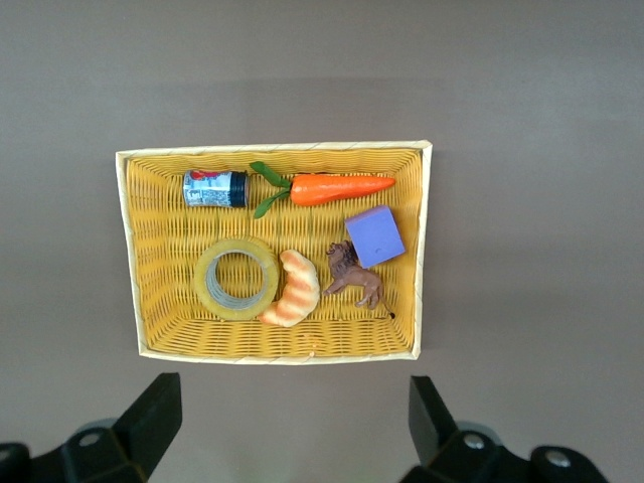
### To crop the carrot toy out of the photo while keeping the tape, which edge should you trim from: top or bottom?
top

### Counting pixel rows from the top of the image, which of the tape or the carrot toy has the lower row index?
the carrot toy

